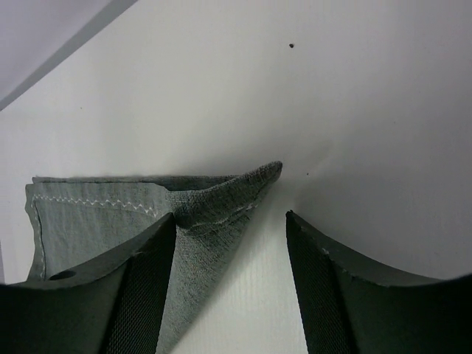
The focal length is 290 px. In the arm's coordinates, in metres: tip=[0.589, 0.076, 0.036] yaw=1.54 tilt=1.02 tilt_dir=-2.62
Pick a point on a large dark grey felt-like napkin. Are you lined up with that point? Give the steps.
Large dark grey felt-like napkin: at (81, 217)
Going straight down, the gripper lands at: (246, 214)
Error right in the picture ≈ -0.262 m
Error up in the picture ≈ -0.037 m
Picture right, in the arm's axes = (cos(yaw), sin(yaw)) = (cos(1.54), sin(1.54)) = (0.031, 1.000)
Picture up, in the arm's axes = (-sin(yaw), cos(yaw)) = (-1.000, 0.031)
Move = error right × picture right + error up × picture up = -0.262 × (0.031, 1.000) + (-0.037) × (-1.000, 0.031) = (0.029, -0.263) m
Goal = tip + move = (0.589, 0.076) + (0.029, -0.263) = (0.618, -0.187) m
Length of the move = √(0.029² + (-0.263)²) = 0.265 m
Lined up (within 0.02 m)? 0.265 ≥ 0.02, so no
